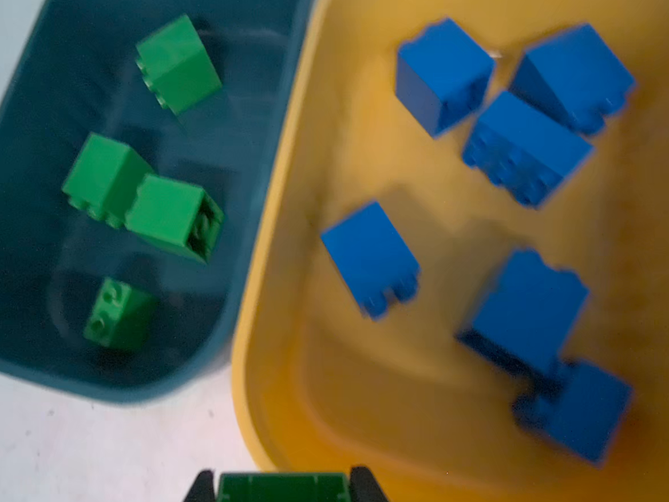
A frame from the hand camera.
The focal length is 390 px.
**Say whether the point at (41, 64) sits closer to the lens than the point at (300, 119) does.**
no

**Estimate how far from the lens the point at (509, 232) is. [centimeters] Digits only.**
21.8

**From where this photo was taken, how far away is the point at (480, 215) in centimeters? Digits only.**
22.2

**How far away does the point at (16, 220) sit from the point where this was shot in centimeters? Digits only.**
20.0

